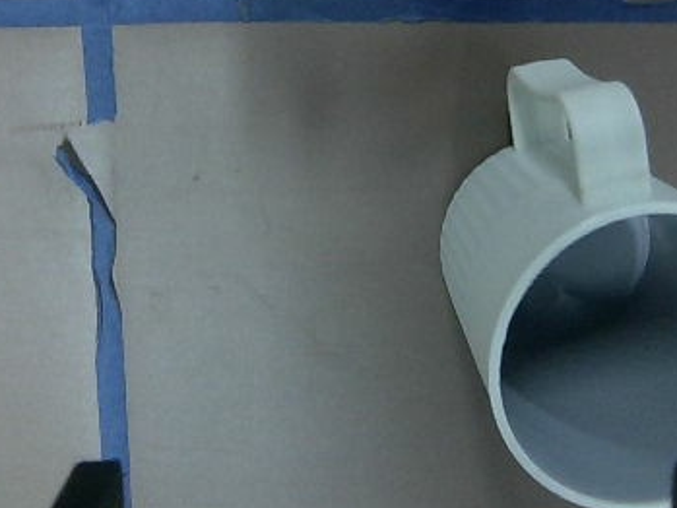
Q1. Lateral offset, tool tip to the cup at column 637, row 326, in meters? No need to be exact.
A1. 0.09 m right

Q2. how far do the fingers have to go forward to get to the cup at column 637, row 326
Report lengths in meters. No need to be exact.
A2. About 0.14 m

